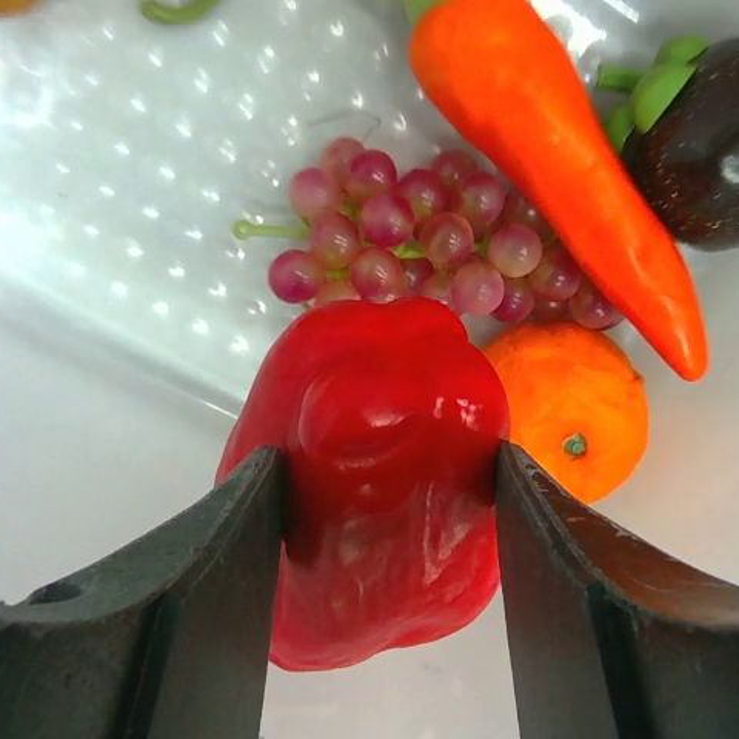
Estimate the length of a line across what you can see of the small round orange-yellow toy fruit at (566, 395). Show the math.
Physical span: about 6.6 cm
Edges: (505, 333), (635, 464)
Span in pixels = sqrt((635 - 505)^2 + (464 - 333)^2) = 185 px
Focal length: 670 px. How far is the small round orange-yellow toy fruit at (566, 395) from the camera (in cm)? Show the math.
Depth = focal length * physical span / span in pixels = 670 * 6.6 / 185 = 23.9 cm
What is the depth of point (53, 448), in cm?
23.5
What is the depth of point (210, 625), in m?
0.079
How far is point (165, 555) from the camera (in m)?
0.084
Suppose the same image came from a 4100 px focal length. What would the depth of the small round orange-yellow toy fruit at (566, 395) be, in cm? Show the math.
Depth = focal length * physical span / span in pixels = 4100 * 6.6 / 185 = 146.3 cm
